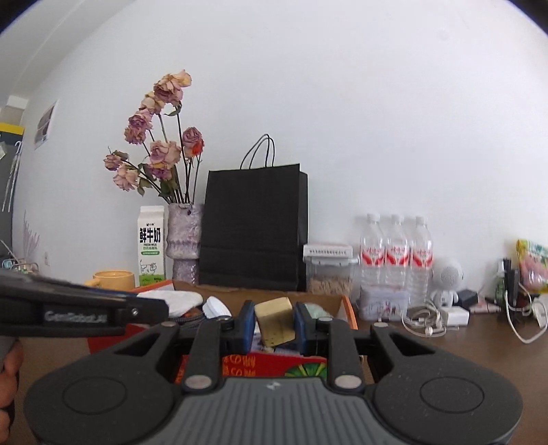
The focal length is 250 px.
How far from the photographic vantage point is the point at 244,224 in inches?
23.52

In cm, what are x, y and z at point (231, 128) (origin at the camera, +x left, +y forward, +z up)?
(13.4, 72.1, 36.8)

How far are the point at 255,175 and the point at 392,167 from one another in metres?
0.35

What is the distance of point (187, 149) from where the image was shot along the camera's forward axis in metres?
0.56

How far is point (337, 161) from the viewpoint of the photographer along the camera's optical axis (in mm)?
633

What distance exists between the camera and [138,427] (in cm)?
3.6

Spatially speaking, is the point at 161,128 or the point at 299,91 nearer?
the point at 299,91

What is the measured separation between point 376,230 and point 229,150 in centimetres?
48.0

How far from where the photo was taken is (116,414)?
3.8 cm

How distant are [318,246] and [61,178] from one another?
58.42 inches

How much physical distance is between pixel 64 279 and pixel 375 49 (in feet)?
5.76

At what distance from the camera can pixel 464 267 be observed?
537mm

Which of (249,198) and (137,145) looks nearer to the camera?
(249,198)

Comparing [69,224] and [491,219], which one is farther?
[69,224]

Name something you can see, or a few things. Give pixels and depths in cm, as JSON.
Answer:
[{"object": "tan block", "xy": [275, 320], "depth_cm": 12.8}]

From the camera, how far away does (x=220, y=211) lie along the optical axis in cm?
61.7

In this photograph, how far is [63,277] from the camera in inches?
41.55

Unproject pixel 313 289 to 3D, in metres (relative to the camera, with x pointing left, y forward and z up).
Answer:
(-0.084, 0.540, -0.091)
